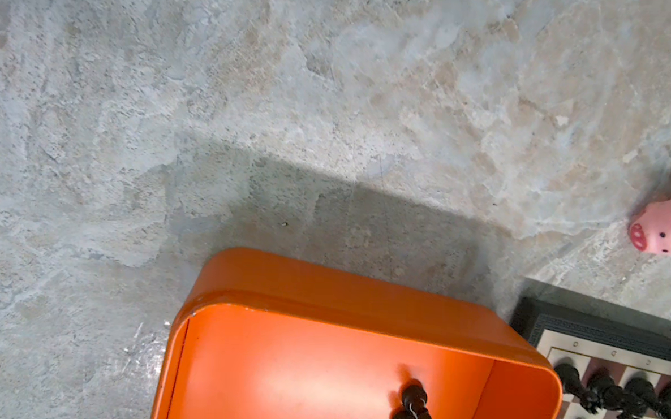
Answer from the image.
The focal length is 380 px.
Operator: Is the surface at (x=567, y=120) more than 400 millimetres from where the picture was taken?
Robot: no
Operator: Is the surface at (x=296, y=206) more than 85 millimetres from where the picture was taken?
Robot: yes
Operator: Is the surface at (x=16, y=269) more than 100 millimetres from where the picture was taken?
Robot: yes
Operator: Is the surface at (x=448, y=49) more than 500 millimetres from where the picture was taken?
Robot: no
